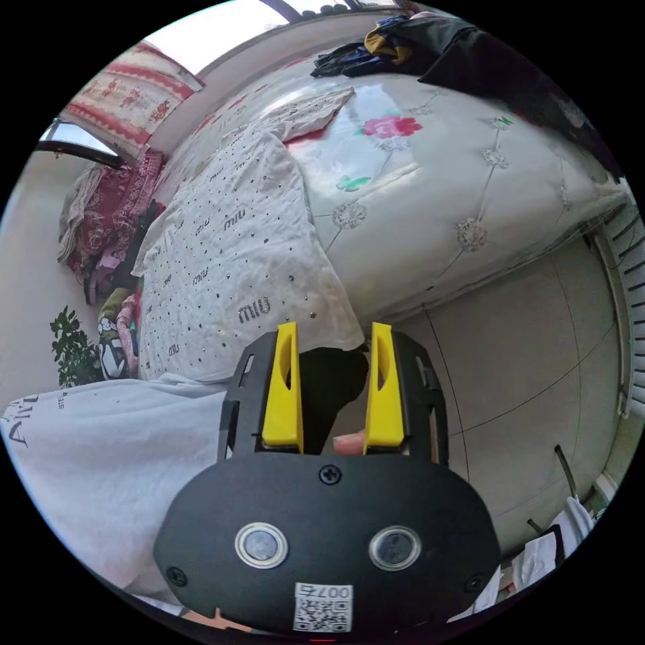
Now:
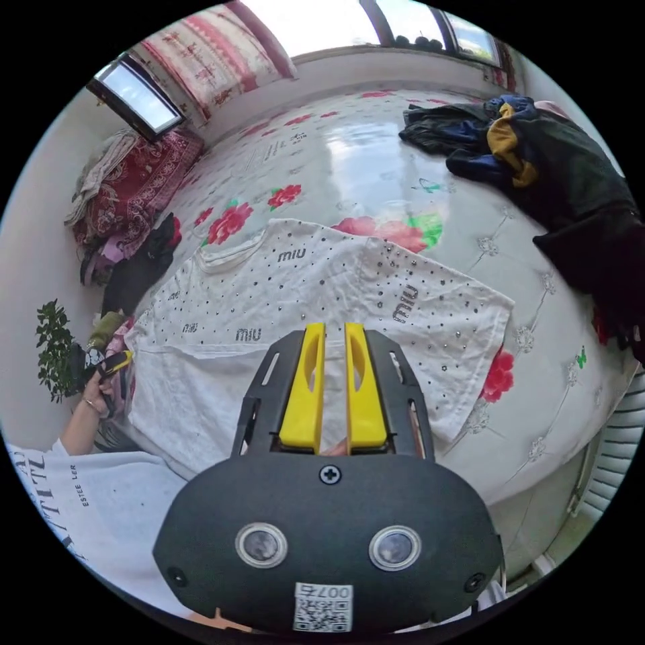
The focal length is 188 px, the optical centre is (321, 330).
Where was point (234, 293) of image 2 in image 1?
[209, 193]
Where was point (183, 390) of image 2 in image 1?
[176, 281]
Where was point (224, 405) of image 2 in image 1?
[205, 255]
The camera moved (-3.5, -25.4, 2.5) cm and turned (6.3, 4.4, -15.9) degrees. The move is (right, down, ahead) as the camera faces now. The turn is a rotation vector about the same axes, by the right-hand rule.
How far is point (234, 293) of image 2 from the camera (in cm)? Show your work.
Match in image 1: (209, 193)
Lens distortion: too large to triangulate
Depth ≈ 28.9 cm
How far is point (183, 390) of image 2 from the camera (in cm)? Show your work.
Match in image 1: (176, 281)
Lens distortion: too large to triangulate
Depth ≈ 27.5 cm
